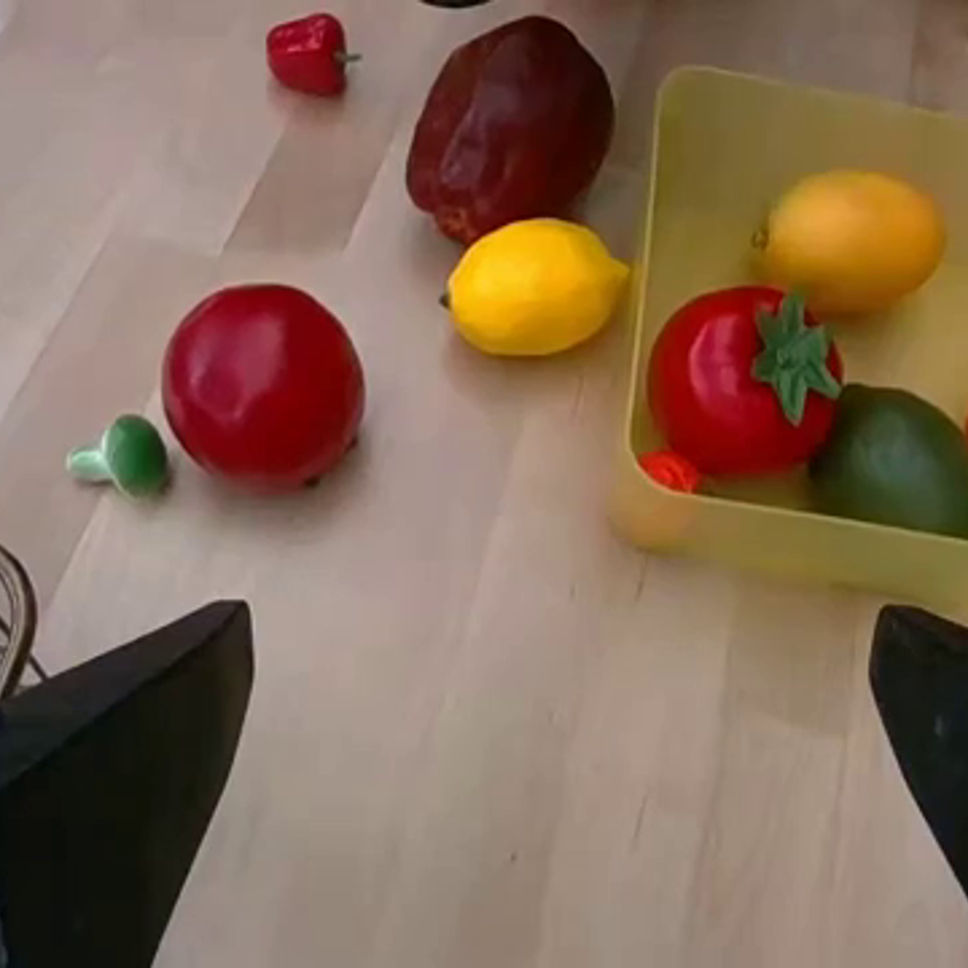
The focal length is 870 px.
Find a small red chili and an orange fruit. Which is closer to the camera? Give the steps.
Small red chili: pixel (310, 49), depth ≈ 38.4 cm
Orange fruit: pixel (851, 240), depth ≈ 33.2 cm
Depths: 33.2 < 38.4
Answer: orange fruit
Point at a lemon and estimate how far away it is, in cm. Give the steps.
Location: (536, 286)
Opposite edges: (537, 219), (537, 356)
Size in the image = 356 − 219 = 137 px
Physical size ≈ 5.1 cm
Distance from the camera = focal length × physical size / size in the image = 870 × 5.1 / 137 = 32.4 cm
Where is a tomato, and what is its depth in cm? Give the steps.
Location: (743, 377)
Opposite edges: (746, 289), (746, 471)
Size in the image = 471 − 289 = 182 px
Physical size ≈ 6.2 cm
Distance from the camera = focal length × physical size / size in the image = 870 × 6.2 / 182 = 29.6 cm
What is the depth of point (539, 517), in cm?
33.1
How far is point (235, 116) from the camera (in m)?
0.394
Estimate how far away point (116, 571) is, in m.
0.309
